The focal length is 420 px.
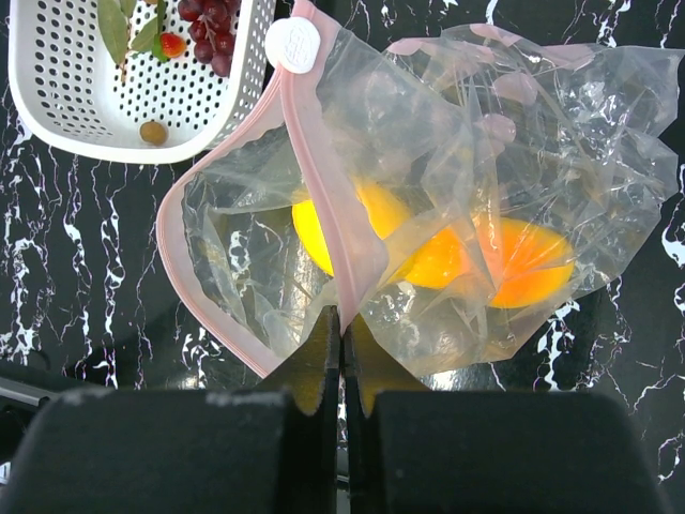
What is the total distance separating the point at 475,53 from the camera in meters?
0.325

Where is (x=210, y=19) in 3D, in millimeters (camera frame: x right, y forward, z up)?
(-128, 390, 227)

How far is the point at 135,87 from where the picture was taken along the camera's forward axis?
17.45 inches

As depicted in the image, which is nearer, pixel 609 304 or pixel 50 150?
pixel 609 304

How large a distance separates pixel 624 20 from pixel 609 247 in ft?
0.593

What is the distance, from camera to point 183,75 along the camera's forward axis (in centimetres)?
42.9

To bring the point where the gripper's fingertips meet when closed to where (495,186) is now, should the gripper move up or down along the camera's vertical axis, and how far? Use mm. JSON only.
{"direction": "up", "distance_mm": 76}

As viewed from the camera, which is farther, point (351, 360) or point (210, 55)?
point (210, 55)

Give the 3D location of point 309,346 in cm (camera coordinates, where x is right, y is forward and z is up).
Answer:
(-0.9, 10.6, -2.1)

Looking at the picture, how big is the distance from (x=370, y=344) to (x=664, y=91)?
1.161 feet

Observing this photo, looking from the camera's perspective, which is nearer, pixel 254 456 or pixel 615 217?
pixel 254 456

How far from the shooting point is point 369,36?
15.03 inches

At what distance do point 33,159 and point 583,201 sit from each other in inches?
23.16

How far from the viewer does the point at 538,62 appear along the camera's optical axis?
33.2 centimetres

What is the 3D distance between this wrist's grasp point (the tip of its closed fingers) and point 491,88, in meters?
0.255

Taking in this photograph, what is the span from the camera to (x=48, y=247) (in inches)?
19.53

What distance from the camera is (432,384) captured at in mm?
391

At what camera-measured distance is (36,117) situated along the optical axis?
0.382m

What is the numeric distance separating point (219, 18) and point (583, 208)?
1.190 ft

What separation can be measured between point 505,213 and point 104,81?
437 millimetres

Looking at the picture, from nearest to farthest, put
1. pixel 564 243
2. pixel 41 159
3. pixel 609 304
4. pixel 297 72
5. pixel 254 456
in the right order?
pixel 254 456 → pixel 297 72 → pixel 564 243 → pixel 609 304 → pixel 41 159

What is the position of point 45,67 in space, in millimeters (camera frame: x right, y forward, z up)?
(-294, 404, 189)

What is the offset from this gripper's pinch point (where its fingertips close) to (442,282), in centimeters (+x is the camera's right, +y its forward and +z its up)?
(6.5, 12.8, 0.6)

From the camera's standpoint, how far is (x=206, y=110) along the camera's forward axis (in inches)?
16.82

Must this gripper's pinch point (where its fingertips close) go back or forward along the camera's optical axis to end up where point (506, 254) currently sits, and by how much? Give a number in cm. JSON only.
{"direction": "forward", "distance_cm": 15.1}

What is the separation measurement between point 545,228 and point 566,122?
89 mm

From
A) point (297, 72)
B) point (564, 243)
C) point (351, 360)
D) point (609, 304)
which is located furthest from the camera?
point (609, 304)
